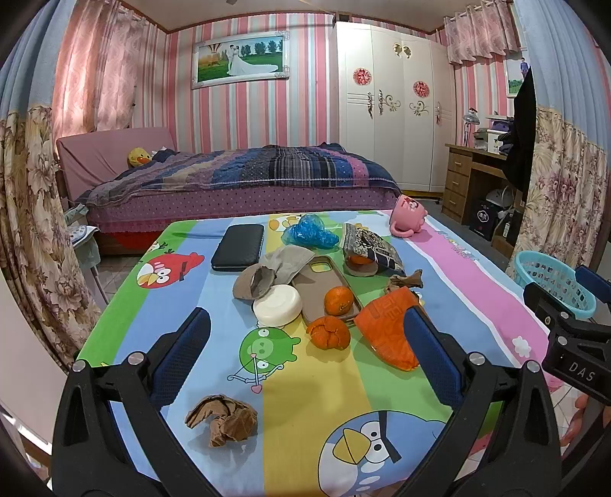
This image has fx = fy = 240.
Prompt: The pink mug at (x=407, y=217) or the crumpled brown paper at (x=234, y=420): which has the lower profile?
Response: The crumpled brown paper

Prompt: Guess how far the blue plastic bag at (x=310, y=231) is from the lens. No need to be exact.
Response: 0.42 m

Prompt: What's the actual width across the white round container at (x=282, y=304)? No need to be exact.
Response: 0.06 m

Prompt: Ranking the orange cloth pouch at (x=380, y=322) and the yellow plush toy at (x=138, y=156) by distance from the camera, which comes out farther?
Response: The yellow plush toy

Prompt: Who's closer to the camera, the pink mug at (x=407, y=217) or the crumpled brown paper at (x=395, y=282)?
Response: The crumpled brown paper

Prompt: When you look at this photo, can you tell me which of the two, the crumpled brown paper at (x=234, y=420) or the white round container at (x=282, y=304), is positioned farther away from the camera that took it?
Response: The white round container

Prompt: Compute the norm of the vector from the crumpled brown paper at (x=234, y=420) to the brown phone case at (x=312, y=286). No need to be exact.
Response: 0.22 m

